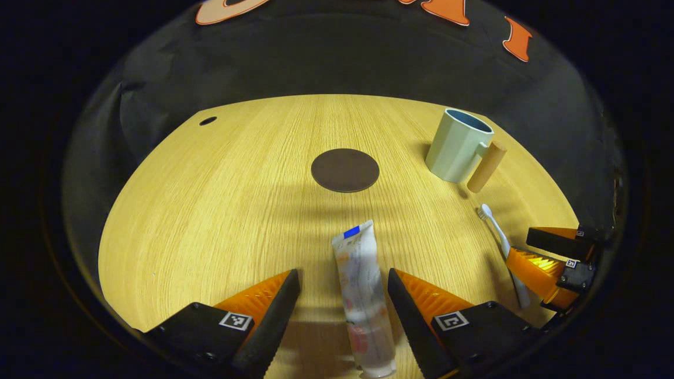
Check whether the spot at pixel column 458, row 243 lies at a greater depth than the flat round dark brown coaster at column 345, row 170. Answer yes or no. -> No
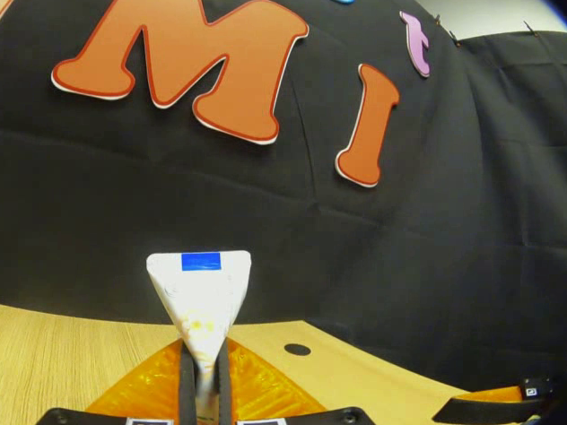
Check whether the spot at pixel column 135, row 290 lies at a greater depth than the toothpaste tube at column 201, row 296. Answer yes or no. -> Yes
